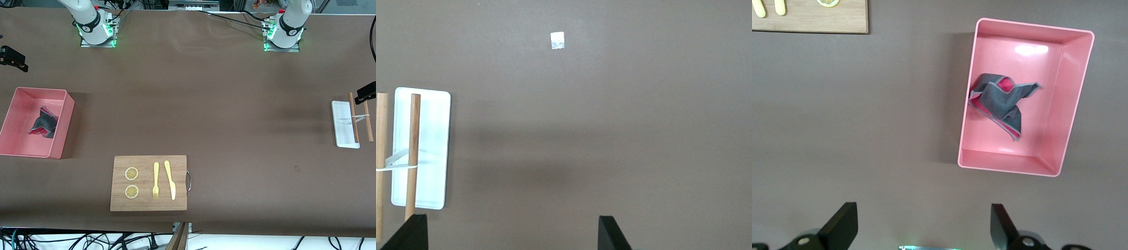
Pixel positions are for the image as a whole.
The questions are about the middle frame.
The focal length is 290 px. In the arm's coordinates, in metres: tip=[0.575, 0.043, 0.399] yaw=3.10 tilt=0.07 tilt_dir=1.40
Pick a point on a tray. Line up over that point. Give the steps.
Tray: pixel (433, 154)
Spot straight below the gripper: (529, 110)
Offset right in the picture: about -0.190 m
Offset up in the picture: about -0.081 m
Picture right, in the arm's axes = (cos(yaw), sin(yaw)) = (cos(3.10), sin(3.10)) = (-0.999, 0.042)
Picture up, in the arm's axes = (-sin(yaw), cos(yaw)) = (-0.042, -0.999)
Move = offset right * picture right + offset up * picture up = -0.190 * (-0.999, 0.042) + (-0.081) * (-0.042, -0.999) = (0.193, 0.073) m
Target = tip + move = (0.575, 0.043) + (0.193, 0.073) = (0.768, 0.116) m
Distance to move = sqrt(0.193^2 + 0.073^2) = 0.206 m
Lined up before moving (within 0.02 m)? 0.206 >= 0.02, so no
